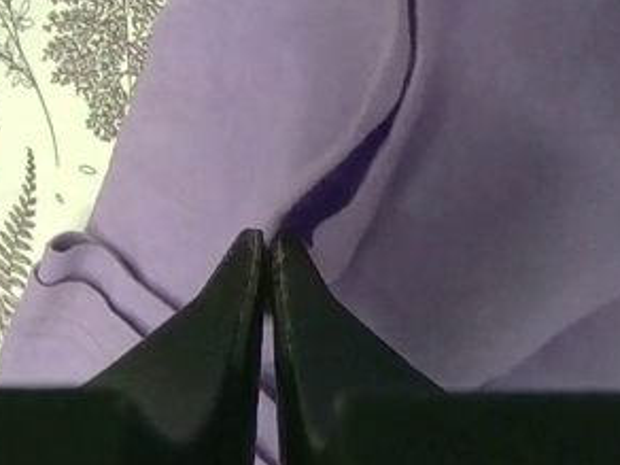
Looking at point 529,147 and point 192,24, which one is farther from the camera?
point 192,24

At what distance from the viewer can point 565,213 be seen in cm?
15.9

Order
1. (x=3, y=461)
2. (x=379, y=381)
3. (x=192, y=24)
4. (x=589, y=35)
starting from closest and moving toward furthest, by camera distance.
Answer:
(x=3, y=461) < (x=379, y=381) < (x=589, y=35) < (x=192, y=24)

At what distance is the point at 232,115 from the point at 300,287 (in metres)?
0.08

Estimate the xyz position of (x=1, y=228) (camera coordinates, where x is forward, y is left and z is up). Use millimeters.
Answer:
(252, 94, 1)

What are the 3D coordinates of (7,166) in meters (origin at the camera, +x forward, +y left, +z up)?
(0.244, 0.090, 0.020)

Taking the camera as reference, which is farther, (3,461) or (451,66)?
(451,66)

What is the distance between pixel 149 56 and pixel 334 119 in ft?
0.16

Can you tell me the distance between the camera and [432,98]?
6.36 inches

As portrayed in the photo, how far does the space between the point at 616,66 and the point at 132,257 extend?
126 millimetres

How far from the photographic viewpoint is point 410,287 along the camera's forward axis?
0.18 meters

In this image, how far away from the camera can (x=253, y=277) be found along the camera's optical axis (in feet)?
0.39

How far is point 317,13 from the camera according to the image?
0.17 metres

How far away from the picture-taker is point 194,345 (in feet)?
0.30

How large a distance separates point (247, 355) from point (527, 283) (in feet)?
0.28

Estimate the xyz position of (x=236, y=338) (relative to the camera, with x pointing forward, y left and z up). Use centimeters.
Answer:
(9.6, 0.8, -1.2)

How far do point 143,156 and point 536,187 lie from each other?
0.10 meters

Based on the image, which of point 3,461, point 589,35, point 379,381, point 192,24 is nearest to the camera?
point 3,461

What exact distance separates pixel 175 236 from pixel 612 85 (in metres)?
0.11

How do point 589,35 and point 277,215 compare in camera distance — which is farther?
point 277,215

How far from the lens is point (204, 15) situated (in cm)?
17.6

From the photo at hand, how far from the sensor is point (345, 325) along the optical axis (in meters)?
0.10

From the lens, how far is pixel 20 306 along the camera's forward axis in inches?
8.68
